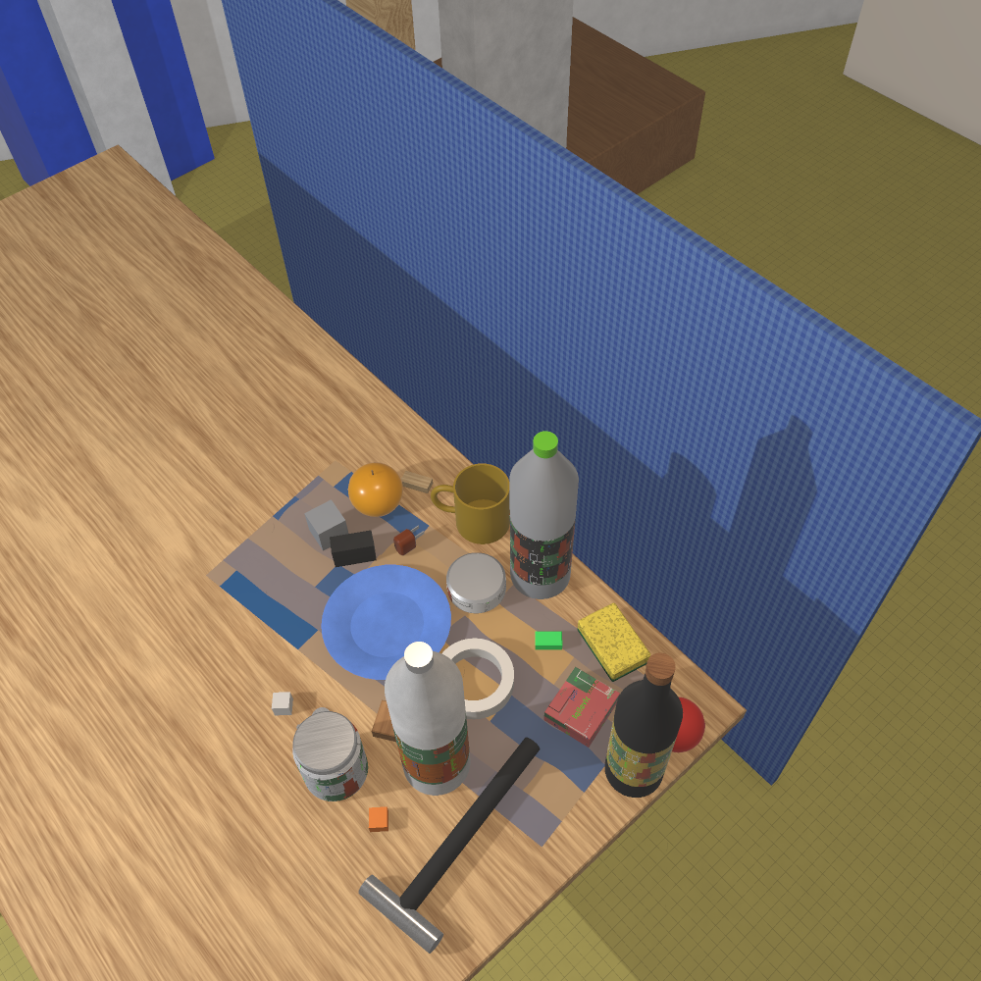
**Question:** Tell me whether the point at (696, 783) is closer to the camera than the sponge seen at (613, 642). Yes or no?
**Answer:** No.

**Question:** Tell me whether the block seen at (378, 819) is closer to the camera than the plug seen at (406, 541). Yes or no?
**Answer:** Yes.

**Question:** Tell me whether the point at (367, 642) is closer to the camera than the point at (658, 758). Yes or no?
**Answer:** No.

**Question:** Tell me whether the point at (360, 384) is closer to the camera than the box seen at (582, 706). Yes or no?
**Answer:** No.

**Question:** Tell me whether the point at (866, 71) is closer to the camera than the point at (403, 760). Yes or no?
**Answer:** No.

**Question:** How far does the plug seen at (406, 541) sit from the point at (453, 593) in metres? Round it.
**Answer:** It's about 0.1 m.

**Question:** distance from camera to the point at (453, 593) in metres? Round it.
**Answer:** Looks like 1.4 m.

